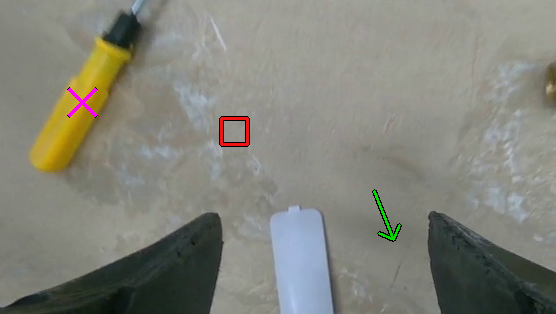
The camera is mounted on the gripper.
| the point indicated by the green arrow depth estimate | 8.2 inches |
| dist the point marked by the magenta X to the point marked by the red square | 3.2 inches |
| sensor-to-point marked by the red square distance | 9.2 inches |
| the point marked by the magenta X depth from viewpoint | 9.5 inches |
